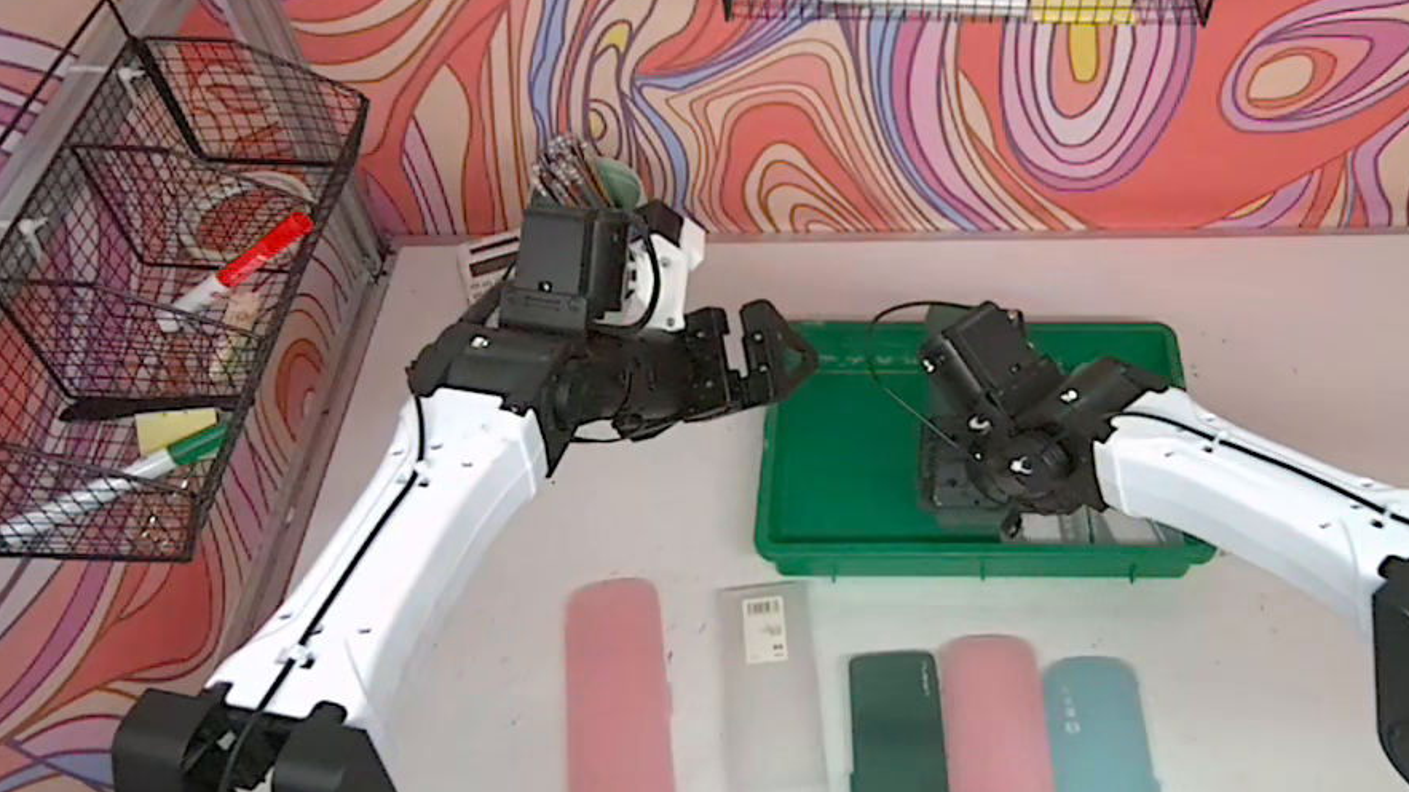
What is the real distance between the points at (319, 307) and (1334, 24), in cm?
102.7
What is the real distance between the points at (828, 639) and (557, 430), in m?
0.42
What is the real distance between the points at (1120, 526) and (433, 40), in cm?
76.4
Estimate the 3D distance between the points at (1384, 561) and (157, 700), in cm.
50.5
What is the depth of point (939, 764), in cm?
86.7
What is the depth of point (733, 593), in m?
0.96
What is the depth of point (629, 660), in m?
0.94
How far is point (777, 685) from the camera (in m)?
0.91
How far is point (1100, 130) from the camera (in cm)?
117.5
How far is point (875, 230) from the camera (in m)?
1.27
